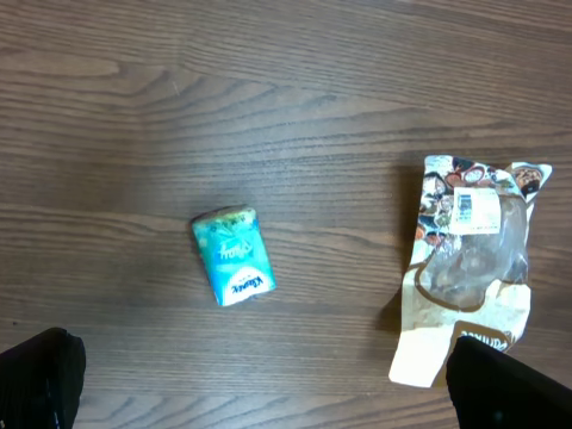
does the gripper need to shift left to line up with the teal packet Yes.
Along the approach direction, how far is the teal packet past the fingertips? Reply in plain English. The teal packet: 20 cm.
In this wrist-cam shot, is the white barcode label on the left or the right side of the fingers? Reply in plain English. Confirmed: right.
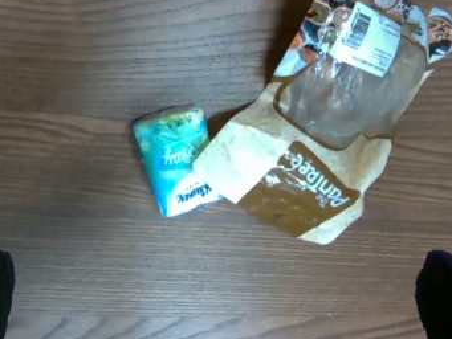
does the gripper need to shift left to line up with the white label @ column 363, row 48 No.
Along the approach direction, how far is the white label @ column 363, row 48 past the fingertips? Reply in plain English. The white label @ column 363, row 48: 22 cm.
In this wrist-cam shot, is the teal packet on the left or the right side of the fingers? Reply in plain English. Confirmed: left.
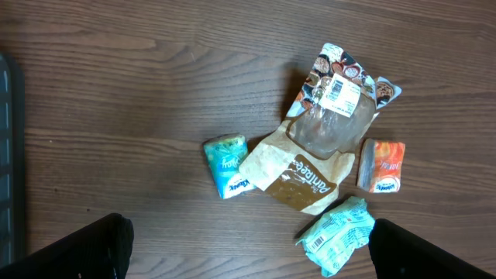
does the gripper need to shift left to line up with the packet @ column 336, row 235 No.
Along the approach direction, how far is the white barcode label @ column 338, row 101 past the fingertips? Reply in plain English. The white barcode label @ column 338, row 101: 22 cm.
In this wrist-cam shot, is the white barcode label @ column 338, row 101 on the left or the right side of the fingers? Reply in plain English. Confirmed: right.
